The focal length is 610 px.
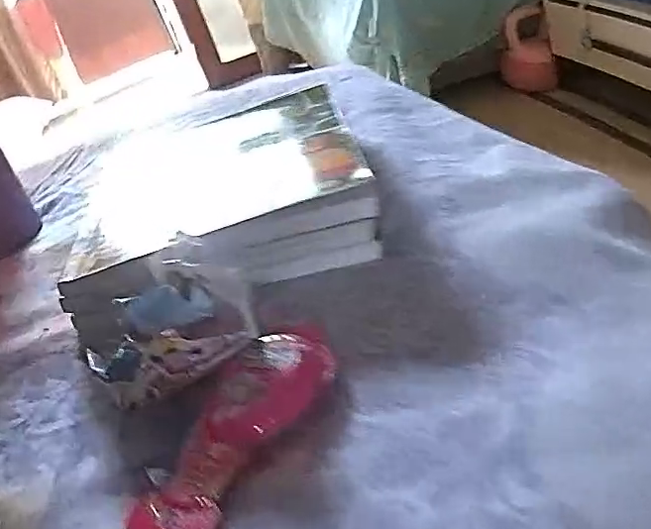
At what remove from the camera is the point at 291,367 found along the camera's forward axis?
20.1 cm

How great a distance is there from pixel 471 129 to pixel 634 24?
3.828ft

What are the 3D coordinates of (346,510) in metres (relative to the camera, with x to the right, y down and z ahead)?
(0.007, 0.066, 0.157)

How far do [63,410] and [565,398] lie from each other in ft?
0.628

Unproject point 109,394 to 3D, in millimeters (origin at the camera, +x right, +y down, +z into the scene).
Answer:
(-86, 51, 231)

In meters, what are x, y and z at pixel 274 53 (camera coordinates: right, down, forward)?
(-0.170, -0.819, 2.273)

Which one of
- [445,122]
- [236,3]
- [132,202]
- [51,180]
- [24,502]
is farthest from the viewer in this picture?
[236,3]

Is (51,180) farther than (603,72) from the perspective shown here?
No

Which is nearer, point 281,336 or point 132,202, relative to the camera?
point 281,336

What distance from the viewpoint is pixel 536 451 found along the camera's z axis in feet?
0.519

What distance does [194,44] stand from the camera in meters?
2.360

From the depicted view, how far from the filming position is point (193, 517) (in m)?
0.163

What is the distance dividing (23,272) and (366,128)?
0.769ft

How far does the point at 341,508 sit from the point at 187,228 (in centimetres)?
15.4

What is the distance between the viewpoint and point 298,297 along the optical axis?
25.1 cm

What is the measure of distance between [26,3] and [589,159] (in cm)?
295.5

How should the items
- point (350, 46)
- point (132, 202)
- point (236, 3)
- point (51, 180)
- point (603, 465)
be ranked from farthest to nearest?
1. point (236, 3)
2. point (350, 46)
3. point (51, 180)
4. point (132, 202)
5. point (603, 465)

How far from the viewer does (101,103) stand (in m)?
3.016

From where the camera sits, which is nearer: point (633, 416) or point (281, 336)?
point (633, 416)

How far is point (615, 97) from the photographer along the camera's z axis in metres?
1.407

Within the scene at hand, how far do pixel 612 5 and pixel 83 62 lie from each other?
9.147ft

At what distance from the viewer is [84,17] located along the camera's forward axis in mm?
3029

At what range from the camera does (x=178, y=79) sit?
2.803m
